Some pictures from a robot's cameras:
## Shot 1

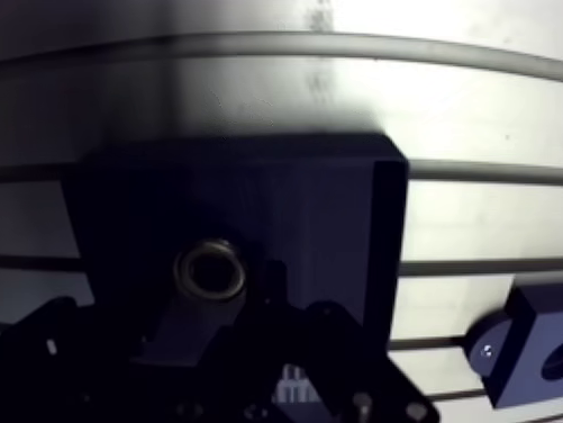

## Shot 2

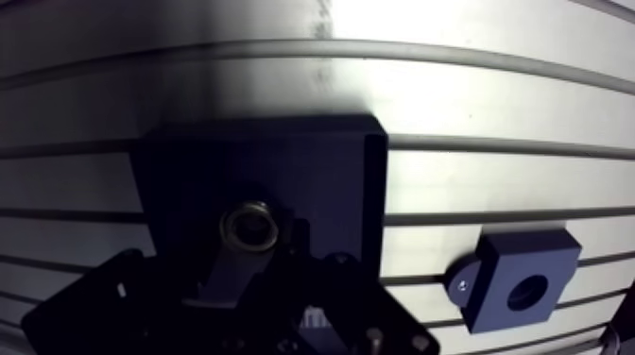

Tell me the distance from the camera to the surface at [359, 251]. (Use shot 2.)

Approx. 0.217 metres.

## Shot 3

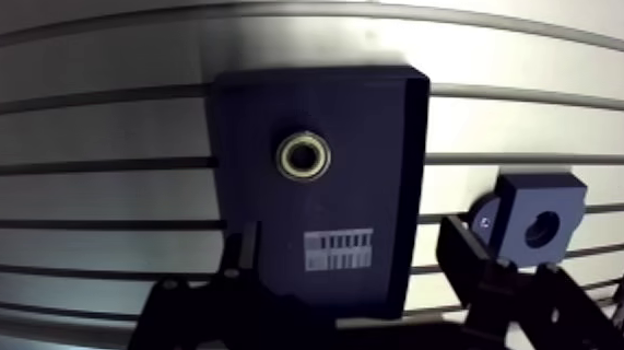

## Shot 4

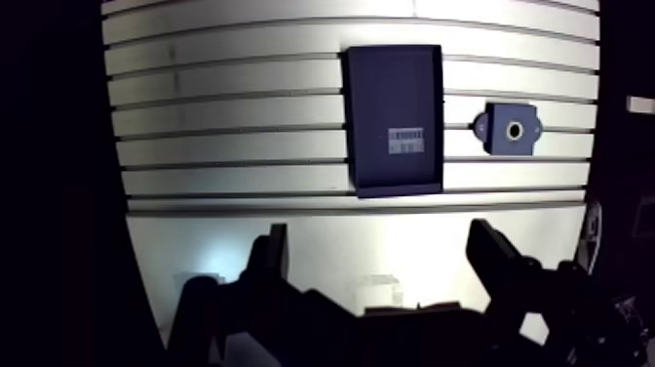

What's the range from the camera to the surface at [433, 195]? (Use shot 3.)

Approx. 0.301 metres.

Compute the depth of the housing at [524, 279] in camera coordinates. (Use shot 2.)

Approx. 0.230 metres.

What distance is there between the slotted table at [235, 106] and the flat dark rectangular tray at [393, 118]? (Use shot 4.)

Approx. 0.224 metres.

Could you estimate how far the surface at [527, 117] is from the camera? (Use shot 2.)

Approx. 0.186 metres.

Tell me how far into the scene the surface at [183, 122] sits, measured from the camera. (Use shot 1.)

Approx. 0.166 metres.

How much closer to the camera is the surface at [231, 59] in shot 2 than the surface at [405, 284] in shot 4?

0.417 metres.

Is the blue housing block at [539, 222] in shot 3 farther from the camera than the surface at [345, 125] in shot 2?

Yep.

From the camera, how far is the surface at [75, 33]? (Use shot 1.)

Approx. 0.148 metres.

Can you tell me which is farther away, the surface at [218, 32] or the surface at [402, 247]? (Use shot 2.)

The surface at [402, 247].

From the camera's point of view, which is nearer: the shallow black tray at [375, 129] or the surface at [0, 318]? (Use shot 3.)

The shallow black tray at [375, 129].

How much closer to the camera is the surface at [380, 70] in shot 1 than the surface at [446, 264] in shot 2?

0.076 metres.

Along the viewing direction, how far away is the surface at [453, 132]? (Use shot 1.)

Approx. 0.166 metres.

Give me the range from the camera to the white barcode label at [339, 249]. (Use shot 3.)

Approx. 0.307 metres.

